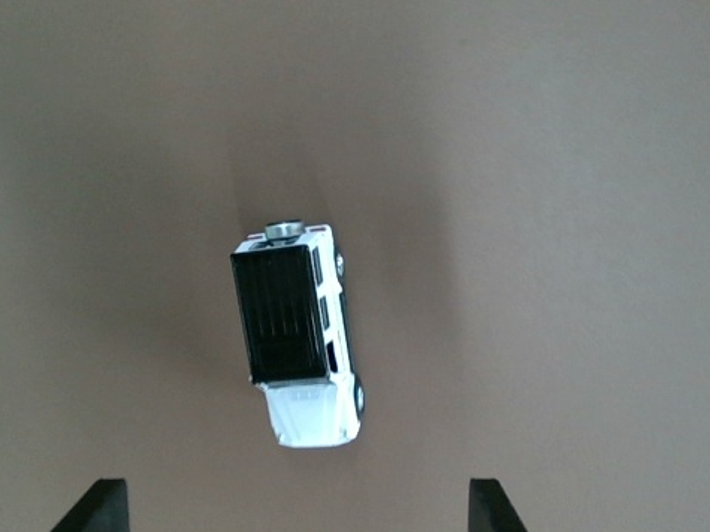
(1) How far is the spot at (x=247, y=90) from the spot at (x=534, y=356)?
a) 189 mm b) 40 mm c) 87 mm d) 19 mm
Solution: a)
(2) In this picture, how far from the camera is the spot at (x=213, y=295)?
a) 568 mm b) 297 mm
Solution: b)
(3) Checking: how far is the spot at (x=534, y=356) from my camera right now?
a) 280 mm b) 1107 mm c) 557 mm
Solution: a)
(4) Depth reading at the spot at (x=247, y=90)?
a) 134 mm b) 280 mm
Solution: b)
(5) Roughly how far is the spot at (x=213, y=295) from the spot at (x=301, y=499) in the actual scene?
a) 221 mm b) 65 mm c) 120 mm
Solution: c)
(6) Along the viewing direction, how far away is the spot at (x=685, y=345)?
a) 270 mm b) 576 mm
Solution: a)
